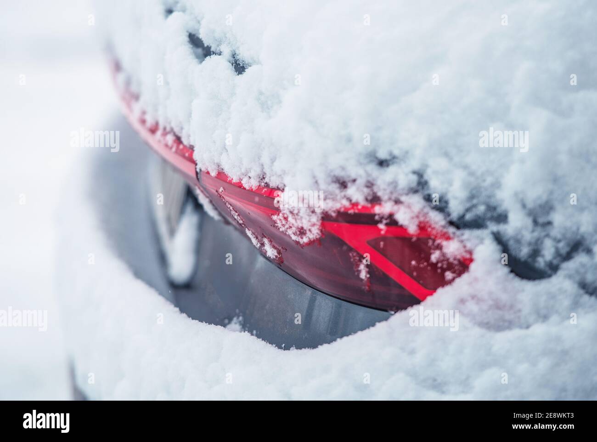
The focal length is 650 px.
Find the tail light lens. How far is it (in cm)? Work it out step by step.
Position in the image: (336, 243)
Endpoints: (124, 109), (437, 288)
Size in pixels = √((437 - 124)² + (288 - 109)²) = 361 px
Physical size ≈ 55.0 cm
Depth = focal length × physical size / size in pixels = 650 × 55.0 / 361 = 99.0 cm
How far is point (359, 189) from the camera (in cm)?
94.7
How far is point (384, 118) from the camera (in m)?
0.919
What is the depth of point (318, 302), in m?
1.090
